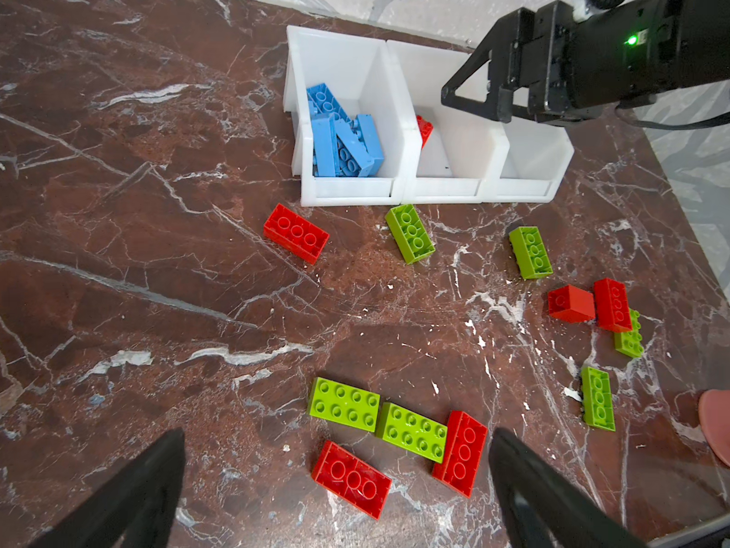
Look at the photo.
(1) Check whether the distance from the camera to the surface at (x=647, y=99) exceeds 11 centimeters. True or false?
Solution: True.
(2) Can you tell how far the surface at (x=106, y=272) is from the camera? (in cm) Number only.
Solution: 26.3
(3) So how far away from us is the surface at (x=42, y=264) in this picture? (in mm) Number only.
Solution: 247
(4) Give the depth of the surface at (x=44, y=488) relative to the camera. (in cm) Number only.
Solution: 20.7
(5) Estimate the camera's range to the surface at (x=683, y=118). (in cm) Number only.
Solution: 68.3
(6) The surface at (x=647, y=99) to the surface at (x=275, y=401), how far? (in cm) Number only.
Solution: 36.4
